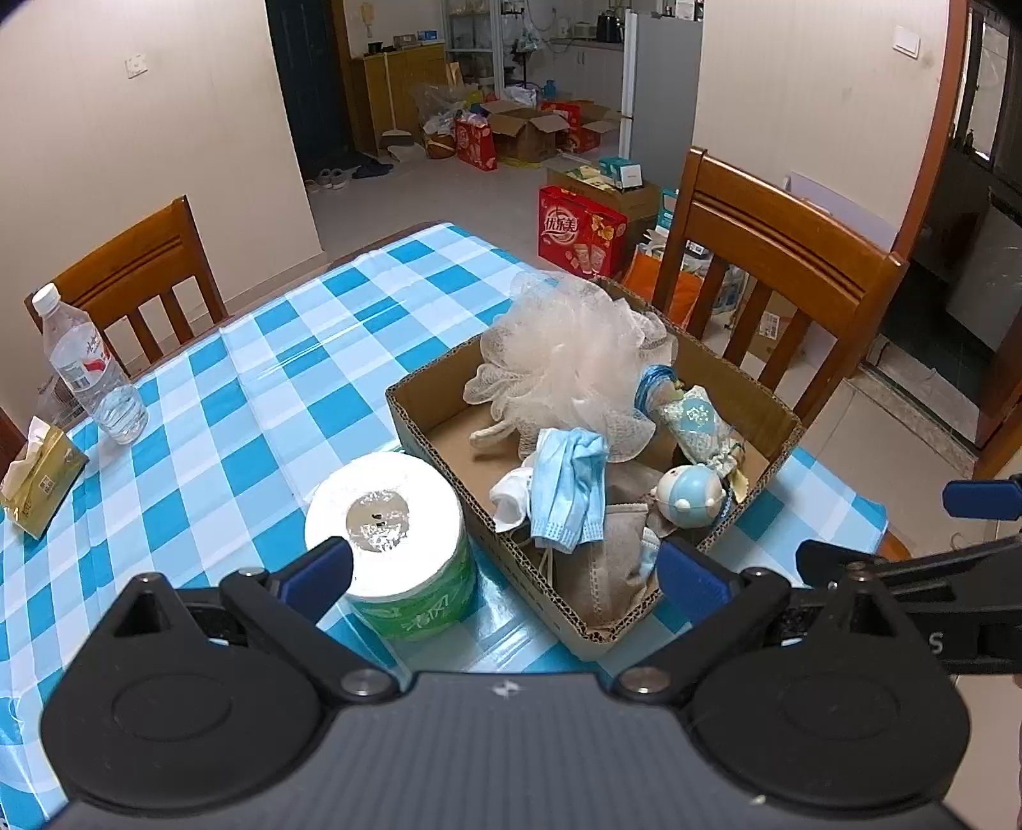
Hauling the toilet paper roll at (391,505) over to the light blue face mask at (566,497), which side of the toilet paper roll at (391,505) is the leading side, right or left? right
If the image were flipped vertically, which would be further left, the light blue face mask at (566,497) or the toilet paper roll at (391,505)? the toilet paper roll
